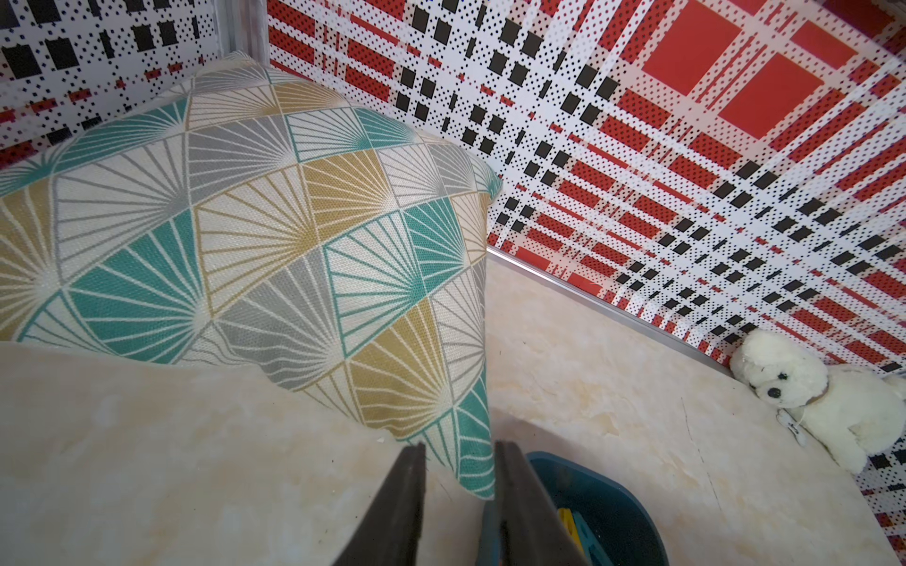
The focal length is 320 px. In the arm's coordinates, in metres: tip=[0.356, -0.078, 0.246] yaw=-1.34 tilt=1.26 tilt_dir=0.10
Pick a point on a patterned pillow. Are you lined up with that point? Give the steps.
Patterned pillow: at (250, 225)
Spot straight below the gripper: (343, 551)
Gap right in the image ≈ -0.117 m
Gap up in the image ≈ 0.140 m
Image right, in the arm's axes = (cos(yaw), sin(yaw)) = (cos(-1.34), sin(-1.34)) = (0.229, -0.973)
Image up, in the arm's axes = (-sin(yaw), cos(yaw)) = (0.973, 0.229)
Move = gap right * image right + gap up * image up = -0.117 * (0.229, -0.973) + 0.140 * (0.973, 0.229) = (0.109, 0.146) m
New position = tip + move = (0.356, -0.078) + (0.109, 0.146) = (0.465, 0.068) m
Distance to move = sqrt(0.109^2 + 0.146^2) = 0.182 m
Lined up (within 0.02 m)? 0.182 >= 0.02, so no
